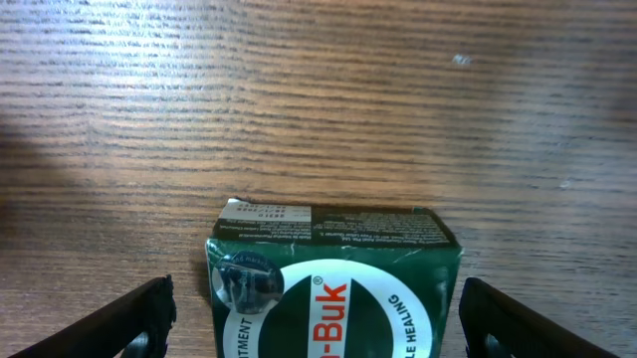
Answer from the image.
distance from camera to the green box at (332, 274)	8.0 centimetres.
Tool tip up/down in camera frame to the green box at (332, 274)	Up.
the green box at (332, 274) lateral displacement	Right by 0.4 centimetres.
